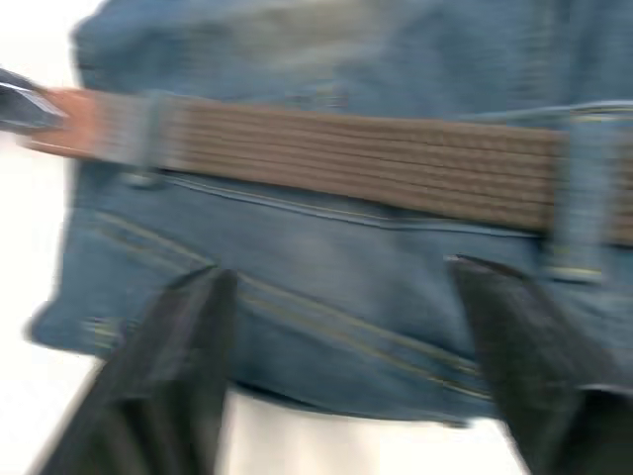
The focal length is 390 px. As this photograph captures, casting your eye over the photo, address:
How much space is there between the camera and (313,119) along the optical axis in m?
0.154

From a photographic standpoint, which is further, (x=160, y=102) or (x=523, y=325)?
(x=160, y=102)

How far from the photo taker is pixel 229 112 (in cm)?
17.2

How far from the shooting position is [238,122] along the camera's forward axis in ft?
0.555

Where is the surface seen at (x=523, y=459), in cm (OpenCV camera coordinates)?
(3.7, 4.0, 6.8)

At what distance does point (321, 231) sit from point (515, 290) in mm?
90

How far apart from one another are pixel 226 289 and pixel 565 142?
0.367ft

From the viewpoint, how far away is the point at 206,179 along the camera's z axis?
181mm

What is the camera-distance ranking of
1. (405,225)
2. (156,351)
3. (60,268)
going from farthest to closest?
(60,268)
(405,225)
(156,351)

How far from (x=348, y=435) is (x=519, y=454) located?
0.092 meters

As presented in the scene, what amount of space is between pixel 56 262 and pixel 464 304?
217 mm

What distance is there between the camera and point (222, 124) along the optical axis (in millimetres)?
173

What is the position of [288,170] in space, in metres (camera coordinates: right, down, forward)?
(-0.011, -0.026, 0.157)

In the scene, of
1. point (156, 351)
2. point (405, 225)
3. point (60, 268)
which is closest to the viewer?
point (156, 351)

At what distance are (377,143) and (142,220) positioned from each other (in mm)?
119

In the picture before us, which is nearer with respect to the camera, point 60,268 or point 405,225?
point 405,225

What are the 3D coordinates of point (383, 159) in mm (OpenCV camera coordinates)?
(25, -27, 143)

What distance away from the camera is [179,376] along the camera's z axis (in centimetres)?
5.9

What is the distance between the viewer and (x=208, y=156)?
6.83 inches

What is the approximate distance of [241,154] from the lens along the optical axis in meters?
0.167

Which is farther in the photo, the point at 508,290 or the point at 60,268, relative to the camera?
the point at 60,268

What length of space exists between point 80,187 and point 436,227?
0.194 metres

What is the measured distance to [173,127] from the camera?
0.596 ft
